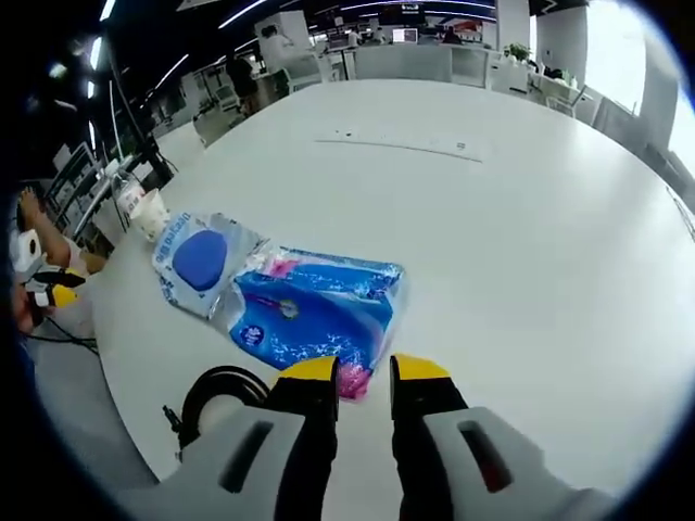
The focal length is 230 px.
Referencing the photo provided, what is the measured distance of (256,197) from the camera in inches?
11.82

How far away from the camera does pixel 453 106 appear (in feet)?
1.433

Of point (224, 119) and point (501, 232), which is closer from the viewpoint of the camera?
point (501, 232)

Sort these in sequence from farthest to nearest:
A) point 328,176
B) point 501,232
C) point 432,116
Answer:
1. point 432,116
2. point 328,176
3. point 501,232

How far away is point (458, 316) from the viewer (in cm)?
16.0

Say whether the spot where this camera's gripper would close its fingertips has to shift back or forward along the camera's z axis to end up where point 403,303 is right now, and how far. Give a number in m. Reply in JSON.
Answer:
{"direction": "forward", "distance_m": 0.048}

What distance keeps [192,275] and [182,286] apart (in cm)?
2.4

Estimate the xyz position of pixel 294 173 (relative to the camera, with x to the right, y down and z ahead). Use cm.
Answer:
(-9.4, -12.2, 32.1)

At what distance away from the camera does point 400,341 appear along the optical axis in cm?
15.7

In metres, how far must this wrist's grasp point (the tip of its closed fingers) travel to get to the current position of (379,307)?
0.027

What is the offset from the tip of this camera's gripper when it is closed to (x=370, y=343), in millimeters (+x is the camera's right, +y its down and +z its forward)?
(-3, 3, 14)

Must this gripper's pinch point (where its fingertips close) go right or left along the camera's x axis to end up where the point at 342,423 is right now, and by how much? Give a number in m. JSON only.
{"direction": "left", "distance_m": 0.022}

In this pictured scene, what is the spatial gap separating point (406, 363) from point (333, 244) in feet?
0.488

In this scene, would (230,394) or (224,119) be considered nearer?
(230,394)

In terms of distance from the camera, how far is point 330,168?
12.22 inches

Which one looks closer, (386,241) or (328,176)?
(386,241)

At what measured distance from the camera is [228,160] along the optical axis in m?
0.423

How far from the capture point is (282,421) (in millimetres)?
55

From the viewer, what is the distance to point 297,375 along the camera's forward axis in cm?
8.4

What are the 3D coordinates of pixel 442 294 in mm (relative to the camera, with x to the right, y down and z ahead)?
(68, 33, 174)

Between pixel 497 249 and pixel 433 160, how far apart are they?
0.539 ft

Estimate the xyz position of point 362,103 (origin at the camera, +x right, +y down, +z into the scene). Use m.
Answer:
(0.012, -0.390, 0.502)

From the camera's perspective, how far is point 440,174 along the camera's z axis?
0.880 feet

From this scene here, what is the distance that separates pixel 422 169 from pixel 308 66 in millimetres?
2856

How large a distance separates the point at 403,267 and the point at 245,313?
5.64 inches

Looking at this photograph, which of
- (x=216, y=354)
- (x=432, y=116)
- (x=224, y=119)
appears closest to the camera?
(x=216, y=354)

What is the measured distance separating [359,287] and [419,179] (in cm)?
16.9
